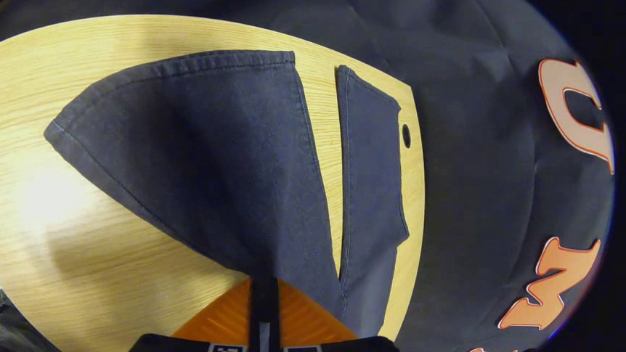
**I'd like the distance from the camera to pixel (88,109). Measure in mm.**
about 77 mm

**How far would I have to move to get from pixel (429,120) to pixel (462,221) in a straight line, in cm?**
about 34.3 cm

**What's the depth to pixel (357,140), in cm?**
about 32.1 cm

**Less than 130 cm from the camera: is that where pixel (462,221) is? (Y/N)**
Y

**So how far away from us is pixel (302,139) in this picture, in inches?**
about 8.7 in

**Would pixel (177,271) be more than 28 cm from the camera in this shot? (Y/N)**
N

